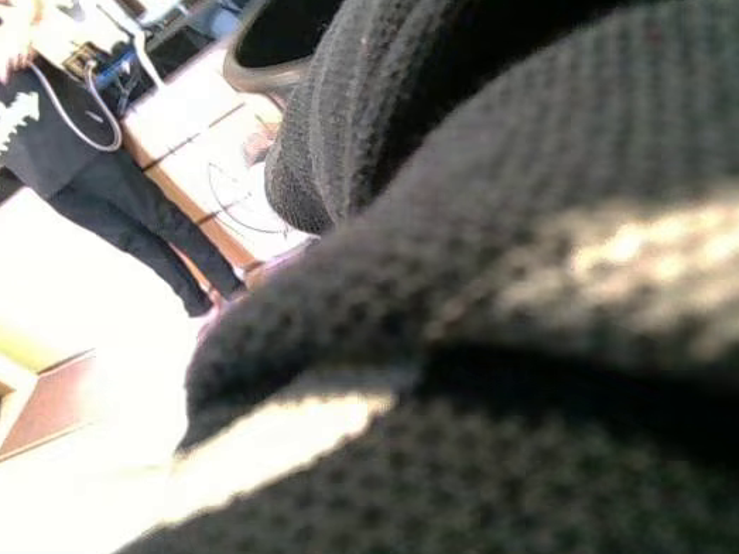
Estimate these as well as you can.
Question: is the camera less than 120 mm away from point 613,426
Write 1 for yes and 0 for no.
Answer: 1

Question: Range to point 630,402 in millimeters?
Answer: Seen from the camera, point 630,402 lies at a depth of 58 mm.

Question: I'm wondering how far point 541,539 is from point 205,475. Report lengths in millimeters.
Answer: The straight-line distance between point 205,475 and point 541,539 is 38 mm.

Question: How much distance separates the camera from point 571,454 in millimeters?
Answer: The depth of point 571,454 is 58 mm.

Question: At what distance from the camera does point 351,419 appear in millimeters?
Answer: Point 351,419 sits 63 mm from the camera.

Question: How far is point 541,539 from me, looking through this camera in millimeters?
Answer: As far as I can tell, point 541,539 is 56 mm from the camera.

